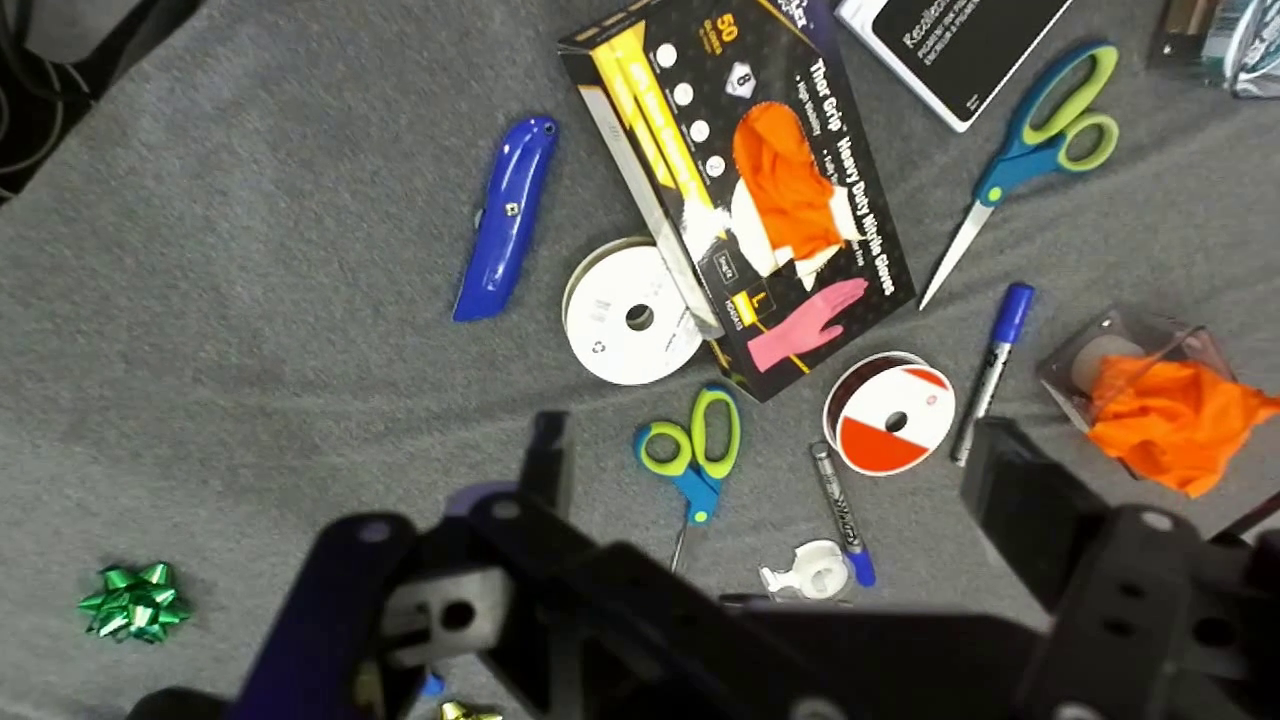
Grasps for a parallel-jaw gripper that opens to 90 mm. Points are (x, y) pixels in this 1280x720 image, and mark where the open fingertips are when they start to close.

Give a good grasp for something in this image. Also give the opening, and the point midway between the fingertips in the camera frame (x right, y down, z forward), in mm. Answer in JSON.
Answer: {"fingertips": [[68, 589], [198, 622]], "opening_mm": 85, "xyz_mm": [-364, 176, 530]}

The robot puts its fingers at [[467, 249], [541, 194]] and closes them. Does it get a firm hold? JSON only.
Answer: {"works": false, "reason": "too_narrow"}

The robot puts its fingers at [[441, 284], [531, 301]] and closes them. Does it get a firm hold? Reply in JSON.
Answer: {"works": false, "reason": "off_balance"}

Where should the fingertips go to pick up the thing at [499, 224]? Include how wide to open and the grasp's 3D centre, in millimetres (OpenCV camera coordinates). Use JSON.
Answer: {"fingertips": [[457, 211], [549, 233]], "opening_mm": 59, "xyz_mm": [-86, -89, 464]}

